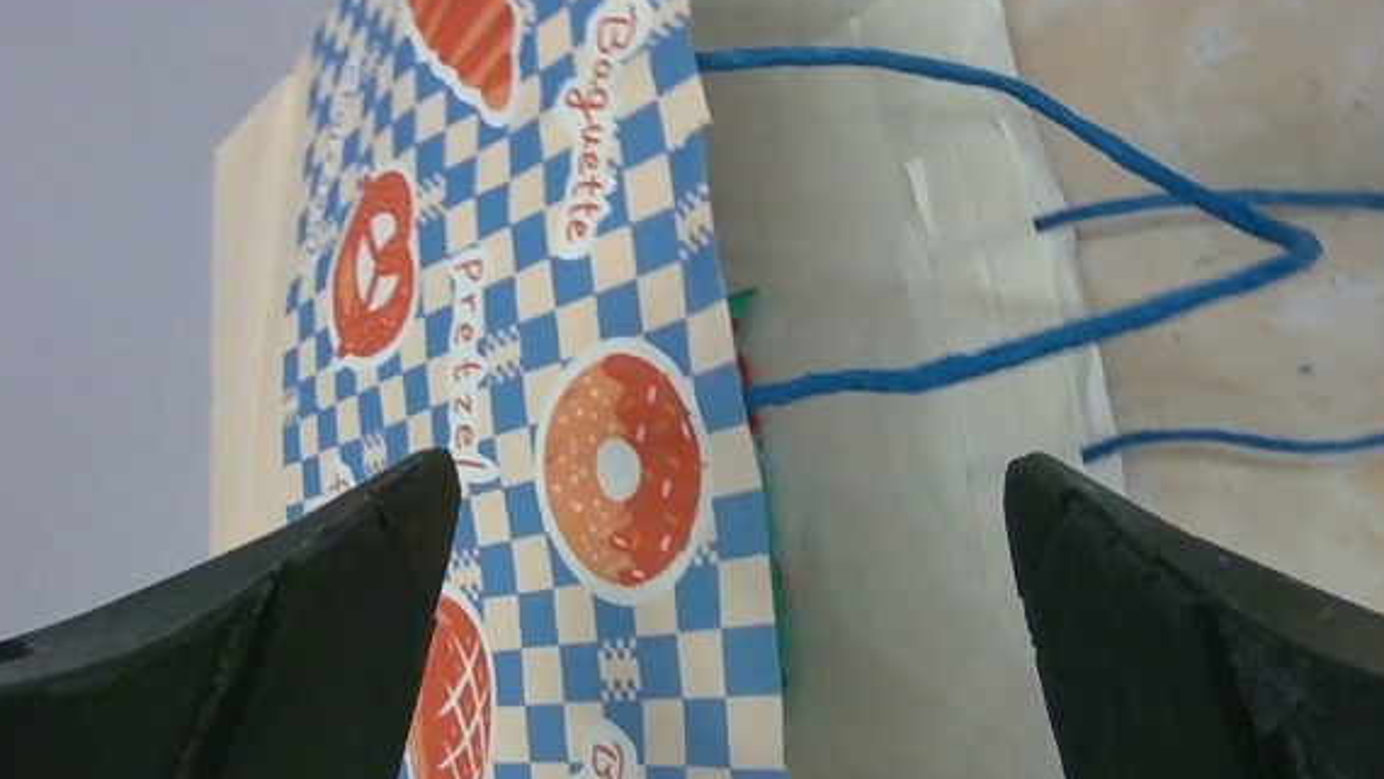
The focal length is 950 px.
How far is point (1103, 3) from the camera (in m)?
0.309
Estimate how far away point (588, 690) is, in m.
0.191
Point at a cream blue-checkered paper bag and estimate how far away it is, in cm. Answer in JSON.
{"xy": [474, 258], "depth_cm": 22.5}
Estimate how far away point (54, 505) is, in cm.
43.5
